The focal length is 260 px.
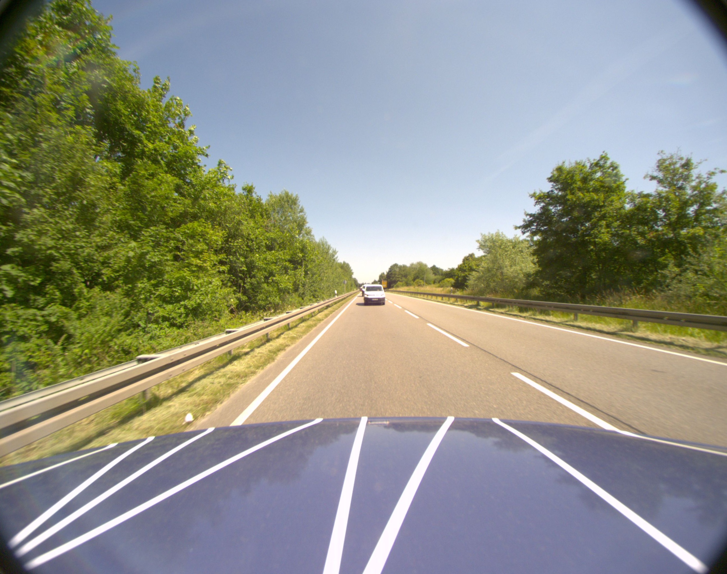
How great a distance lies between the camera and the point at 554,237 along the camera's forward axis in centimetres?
1410

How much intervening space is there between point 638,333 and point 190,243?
16.3 meters

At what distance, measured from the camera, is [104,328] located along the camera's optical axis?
563 centimetres

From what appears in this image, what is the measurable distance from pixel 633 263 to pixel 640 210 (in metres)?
2.95

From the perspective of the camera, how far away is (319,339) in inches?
329

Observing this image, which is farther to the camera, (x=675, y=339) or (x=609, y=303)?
(x=609, y=303)

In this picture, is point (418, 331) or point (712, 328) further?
point (418, 331)

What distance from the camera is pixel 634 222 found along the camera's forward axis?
12362mm

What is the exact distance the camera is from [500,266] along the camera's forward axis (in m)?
22.5

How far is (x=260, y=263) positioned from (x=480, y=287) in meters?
21.4

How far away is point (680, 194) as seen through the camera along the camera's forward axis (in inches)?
447

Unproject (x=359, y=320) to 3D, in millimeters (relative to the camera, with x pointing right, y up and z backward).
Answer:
(-247, -1525, -12571)

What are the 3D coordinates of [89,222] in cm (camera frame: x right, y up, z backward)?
(-661, 163, -613)

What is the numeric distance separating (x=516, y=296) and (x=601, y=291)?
5751mm

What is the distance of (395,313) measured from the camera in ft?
49.0

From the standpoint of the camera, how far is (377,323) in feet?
36.6

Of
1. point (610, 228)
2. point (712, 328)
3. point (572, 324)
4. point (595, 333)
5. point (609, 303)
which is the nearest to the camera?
point (712, 328)

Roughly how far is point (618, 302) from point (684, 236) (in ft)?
11.0

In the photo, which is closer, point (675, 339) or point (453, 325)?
point (675, 339)

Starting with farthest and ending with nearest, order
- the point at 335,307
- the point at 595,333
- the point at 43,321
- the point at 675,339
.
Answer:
1. the point at 335,307
2. the point at 595,333
3. the point at 675,339
4. the point at 43,321

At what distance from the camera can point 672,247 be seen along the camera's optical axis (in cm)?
1104

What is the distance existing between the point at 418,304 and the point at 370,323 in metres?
10.6

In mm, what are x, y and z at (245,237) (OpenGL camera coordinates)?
(-7277, 3173, -15534)
